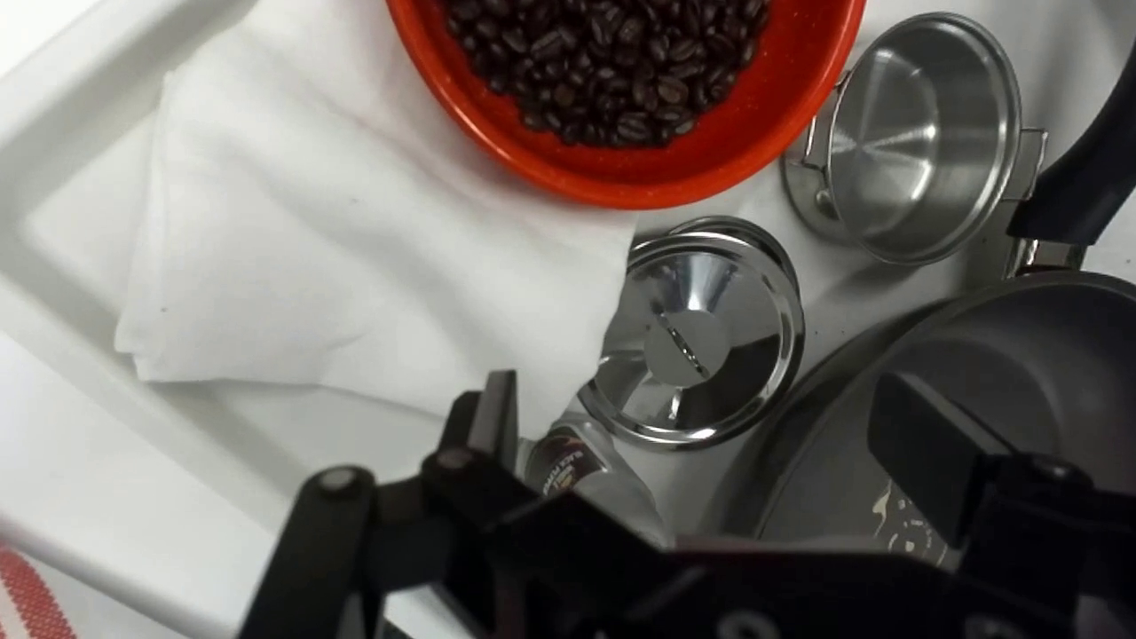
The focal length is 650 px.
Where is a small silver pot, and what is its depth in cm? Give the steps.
Position in the image: (901, 189)
Edge pixels: (853, 66), (974, 234)
Size in pixels = sqrt((974 - 853)^2 + (234 - 66)^2) = 207 px
Physical size ≈ 9.0 cm
Depth = focal length * physical size / size in pixels = 650 * 9.0 / 207 = 28.3 cm
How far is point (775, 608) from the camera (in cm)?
8.5
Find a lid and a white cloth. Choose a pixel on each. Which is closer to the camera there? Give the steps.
Lid: pixel (704, 340), depth ≈ 28.0 cm
White cloth: pixel (357, 264), depth ≈ 20.1 cm
Depths: 20.1 < 28.0
Closer: white cloth
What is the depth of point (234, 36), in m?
0.188
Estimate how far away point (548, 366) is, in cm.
21.1
